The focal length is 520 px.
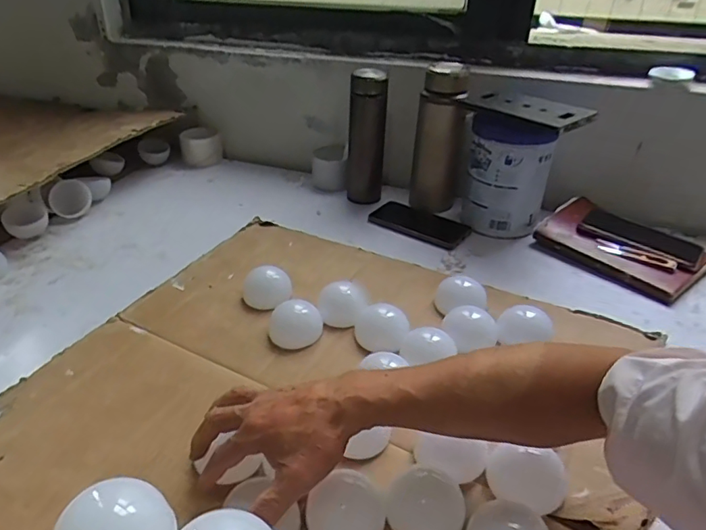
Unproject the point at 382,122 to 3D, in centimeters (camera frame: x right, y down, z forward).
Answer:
(4.9, -24.3, 89.2)

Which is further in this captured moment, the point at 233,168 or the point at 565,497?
the point at 233,168

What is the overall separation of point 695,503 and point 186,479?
1.262 ft

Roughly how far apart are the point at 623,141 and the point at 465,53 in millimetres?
299

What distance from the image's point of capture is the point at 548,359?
0.399 m

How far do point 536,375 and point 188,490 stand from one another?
312 millimetres

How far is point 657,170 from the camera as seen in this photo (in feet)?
2.920

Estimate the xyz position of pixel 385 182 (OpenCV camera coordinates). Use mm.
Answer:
(63, -165, 1039)

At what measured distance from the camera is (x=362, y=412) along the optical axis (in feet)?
1.294

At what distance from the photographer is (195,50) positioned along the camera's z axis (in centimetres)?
104.6

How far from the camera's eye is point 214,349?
2.012ft

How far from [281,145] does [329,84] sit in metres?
0.171

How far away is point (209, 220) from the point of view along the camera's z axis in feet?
2.964

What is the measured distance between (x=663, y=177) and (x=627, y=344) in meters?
0.382

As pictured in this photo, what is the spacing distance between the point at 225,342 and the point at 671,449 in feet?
1.517

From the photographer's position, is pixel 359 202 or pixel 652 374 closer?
pixel 652 374

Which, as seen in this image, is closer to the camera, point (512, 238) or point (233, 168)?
point (512, 238)

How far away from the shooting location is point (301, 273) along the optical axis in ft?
2.469

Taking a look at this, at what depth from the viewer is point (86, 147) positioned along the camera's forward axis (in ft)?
2.874

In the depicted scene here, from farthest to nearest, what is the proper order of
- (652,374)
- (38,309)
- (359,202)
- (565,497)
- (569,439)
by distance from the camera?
(359,202)
(38,309)
(565,497)
(569,439)
(652,374)

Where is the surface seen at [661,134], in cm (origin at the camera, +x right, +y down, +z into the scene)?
(48.3, -20.4, 84.8)

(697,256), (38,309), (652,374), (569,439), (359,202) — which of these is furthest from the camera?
(359,202)

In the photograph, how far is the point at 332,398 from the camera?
0.400 m
